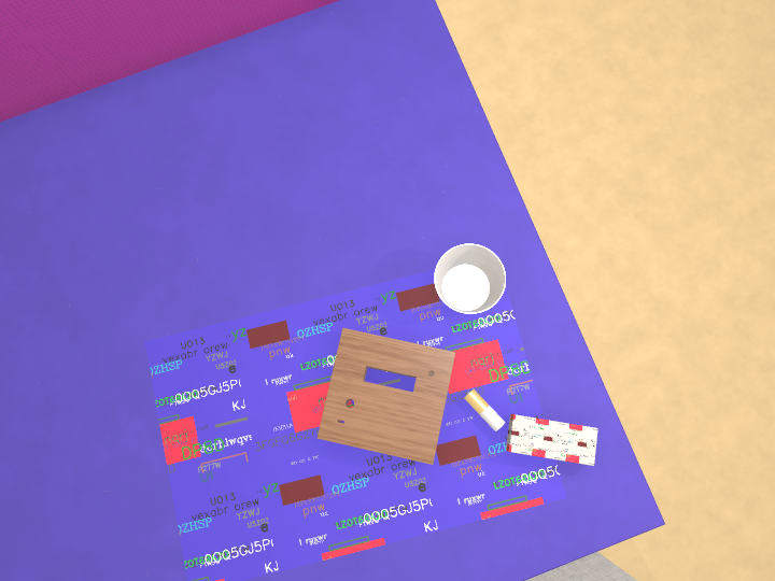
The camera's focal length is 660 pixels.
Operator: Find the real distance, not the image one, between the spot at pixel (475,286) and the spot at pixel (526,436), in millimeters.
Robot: 245
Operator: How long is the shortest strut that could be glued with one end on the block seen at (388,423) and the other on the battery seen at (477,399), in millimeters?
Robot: 28
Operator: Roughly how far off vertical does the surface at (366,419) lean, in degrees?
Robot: 90
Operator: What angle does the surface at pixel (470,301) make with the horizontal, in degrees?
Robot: 0
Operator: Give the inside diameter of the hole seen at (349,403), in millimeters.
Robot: 13
